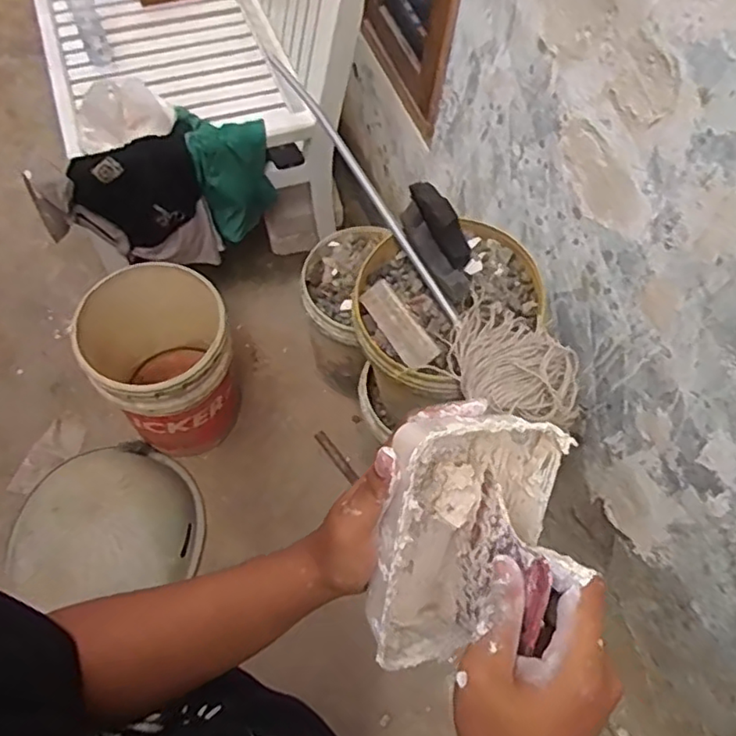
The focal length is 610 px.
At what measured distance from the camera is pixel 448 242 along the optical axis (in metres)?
0.96

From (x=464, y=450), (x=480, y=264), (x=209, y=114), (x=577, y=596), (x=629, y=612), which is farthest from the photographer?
(x=209, y=114)

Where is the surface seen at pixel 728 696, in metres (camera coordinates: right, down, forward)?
(0.572, 0.521, 0.971)

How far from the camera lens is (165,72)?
186.5 cm

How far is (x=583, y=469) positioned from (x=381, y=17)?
4.052 ft

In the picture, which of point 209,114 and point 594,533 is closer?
point 594,533

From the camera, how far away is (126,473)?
4.717 feet

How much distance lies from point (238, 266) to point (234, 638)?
1.68 metres

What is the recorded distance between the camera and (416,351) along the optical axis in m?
0.97

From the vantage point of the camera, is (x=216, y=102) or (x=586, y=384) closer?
(x=586, y=384)

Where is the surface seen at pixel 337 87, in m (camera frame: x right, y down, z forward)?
(-0.073, -0.657, 1.436)

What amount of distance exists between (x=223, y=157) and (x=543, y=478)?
1.33 m

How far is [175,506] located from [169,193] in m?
0.76

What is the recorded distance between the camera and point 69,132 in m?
1.69

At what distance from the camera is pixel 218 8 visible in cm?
201.2

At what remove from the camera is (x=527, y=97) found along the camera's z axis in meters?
1.04

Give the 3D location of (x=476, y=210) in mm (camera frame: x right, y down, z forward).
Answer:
(233, -336, 1311)

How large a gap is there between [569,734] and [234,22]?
2193 mm

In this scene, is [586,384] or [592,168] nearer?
[592,168]

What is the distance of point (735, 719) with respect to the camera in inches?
37.94

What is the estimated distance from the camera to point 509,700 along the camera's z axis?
29.7cm

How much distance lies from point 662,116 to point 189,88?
1.48 metres

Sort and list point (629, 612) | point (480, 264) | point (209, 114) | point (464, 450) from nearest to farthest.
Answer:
point (464, 450) → point (480, 264) → point (629, 612) → point (209, 114)
